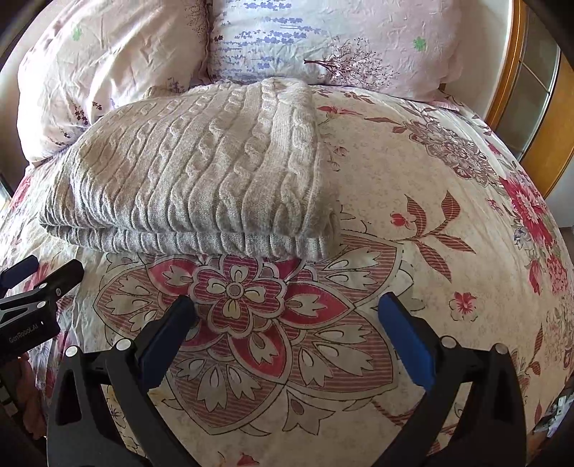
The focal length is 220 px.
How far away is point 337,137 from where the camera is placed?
200 millimetres

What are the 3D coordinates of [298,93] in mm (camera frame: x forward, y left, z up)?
(150, -9, 110)

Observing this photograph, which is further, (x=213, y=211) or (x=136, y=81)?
(x=136, y=81)

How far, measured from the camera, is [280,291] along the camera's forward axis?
0.381 ft

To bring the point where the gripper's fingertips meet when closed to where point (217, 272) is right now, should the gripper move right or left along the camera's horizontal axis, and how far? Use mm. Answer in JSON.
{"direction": "left", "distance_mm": 42}

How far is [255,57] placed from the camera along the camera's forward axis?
238 millimetres

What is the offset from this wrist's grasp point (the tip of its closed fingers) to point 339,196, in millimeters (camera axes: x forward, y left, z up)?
(26, -37, 63)

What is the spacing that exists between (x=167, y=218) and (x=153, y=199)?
0.01m

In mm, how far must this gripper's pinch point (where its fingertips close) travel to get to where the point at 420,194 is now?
131

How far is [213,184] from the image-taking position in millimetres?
95

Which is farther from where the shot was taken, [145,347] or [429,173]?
[429,173]

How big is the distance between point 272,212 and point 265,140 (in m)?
0.05

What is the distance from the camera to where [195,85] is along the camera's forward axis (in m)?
0.26

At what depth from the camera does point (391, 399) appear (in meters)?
0.08

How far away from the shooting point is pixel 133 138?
0.390 feet

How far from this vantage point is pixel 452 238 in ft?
0.43

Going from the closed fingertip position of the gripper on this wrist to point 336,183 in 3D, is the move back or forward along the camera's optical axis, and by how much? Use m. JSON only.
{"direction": "forward", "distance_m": 0.034}

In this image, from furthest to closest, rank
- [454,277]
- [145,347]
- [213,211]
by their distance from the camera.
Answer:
[454,277] > [213,211] > [145,347]

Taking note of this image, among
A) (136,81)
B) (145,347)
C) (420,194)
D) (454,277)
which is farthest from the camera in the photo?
(136,81)

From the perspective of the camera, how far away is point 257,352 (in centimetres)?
9.7

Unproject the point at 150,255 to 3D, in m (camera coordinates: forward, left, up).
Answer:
(0.129, 0.093, -0.015)

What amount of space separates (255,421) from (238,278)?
0.260 feet

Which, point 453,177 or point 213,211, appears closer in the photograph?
point 213,211

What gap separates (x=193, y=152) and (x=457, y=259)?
184 millimetres

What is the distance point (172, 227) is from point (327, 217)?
7.4cm

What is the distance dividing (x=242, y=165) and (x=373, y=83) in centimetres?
30.4

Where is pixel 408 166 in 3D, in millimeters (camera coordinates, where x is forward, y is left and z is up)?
(177, -113, 62)
